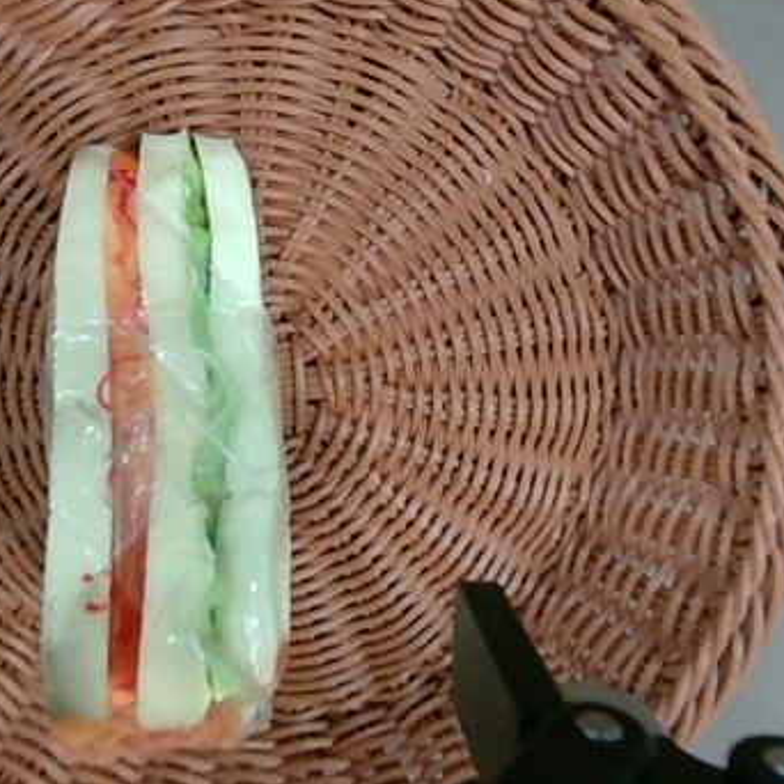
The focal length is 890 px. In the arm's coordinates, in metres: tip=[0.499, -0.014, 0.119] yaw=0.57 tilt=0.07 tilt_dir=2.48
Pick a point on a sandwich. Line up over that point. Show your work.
Sandwich: at (163, 461)
Spot straight below the gripper: (201, 585)
Gap right in the picture ≈ -0.009 m
Gap up in the picture ≈ 0.019 m
Picture right, in the arm's axes = (cos(yaw), sin(yaw)) = (cos(0.57), sin(0.57)) = (0.842, 0.540)
Picture up, in the arm's axes = (-sin(yaw), cos(yaw)) = (-0.540, 0.842)
Move = gap right × picture right + gap up × picture up = -0.009 × (0.842, 0.540) + 0.019 × (-0.540, 0.842) = (-0.018, 0.011) m
Target = tip + move = (0.499, -0.014) + (-0.018, 0.011) = (0.481, -0.003) m
Distance to move = √((-0.018)² + 0.011²) = 0.021 m
Lined up before the move (within 0.02 m)? 0.021 ≥ 0.02, so no
